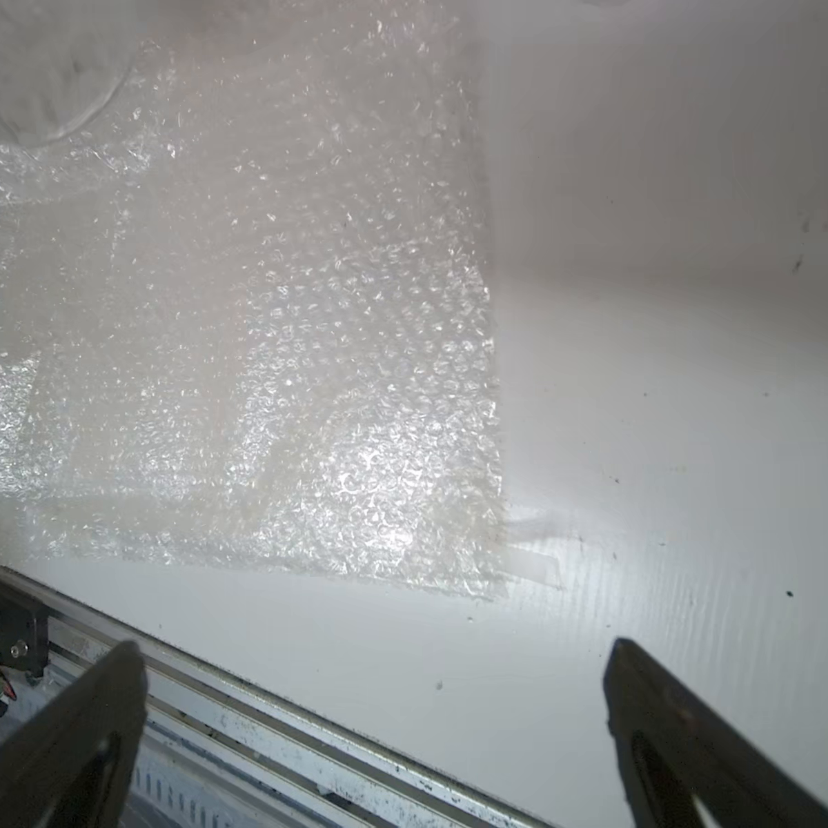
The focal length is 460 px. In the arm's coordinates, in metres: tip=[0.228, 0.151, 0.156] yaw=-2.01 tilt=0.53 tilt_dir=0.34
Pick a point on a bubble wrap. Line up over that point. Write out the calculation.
Bubble wrap: at (184, 326)
Where the gripper would land: (478, 489)
Offset right in the picture ≈ -0.181 m
Offset up in the picture ≈ 0.078 m
Picture right, in the arm's axes = (cos(yaw), sin(yaw)) = (cos(-2.01), sin(-2.01)) = (-0.425, -0.905)
Picture up, in the arm's axes = (-sin(yaw), cos(yaw)) = (0.905, -0.425)
Move = offset right × picture right + offset up × picture up = -0.181 × (-0.425, -0.905) + 0.078 × (0.905, -0.425) = (0.148, 0.131) m
Goal = tip + move = (0.228, 0.151) + (0.148, 0.131) = (0.376, 0.282) m
Length of the move = √(0.148² + 0.131²) = 0.198 m
Lined up before moving (within 0.02 m)? 0.198 ≥ 0.02, so no
